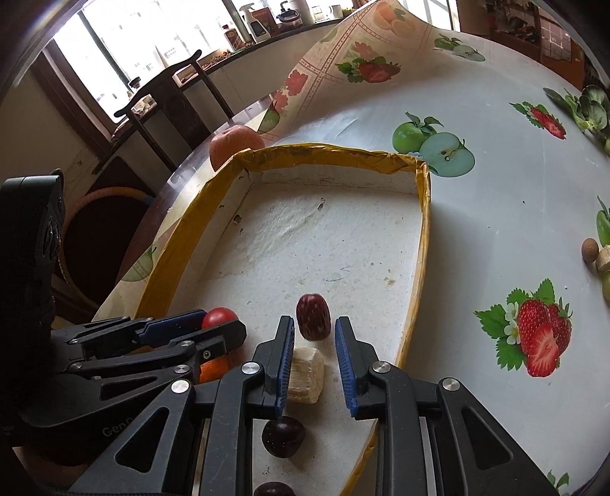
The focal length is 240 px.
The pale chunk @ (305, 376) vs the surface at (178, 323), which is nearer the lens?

the pale chunk @ (305, 376)

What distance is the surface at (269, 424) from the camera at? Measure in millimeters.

113 mm

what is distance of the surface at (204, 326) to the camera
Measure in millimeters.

155 mm

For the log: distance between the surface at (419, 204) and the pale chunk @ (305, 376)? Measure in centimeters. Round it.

15 cm

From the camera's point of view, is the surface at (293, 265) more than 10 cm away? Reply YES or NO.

YES

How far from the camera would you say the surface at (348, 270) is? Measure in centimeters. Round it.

17 cm

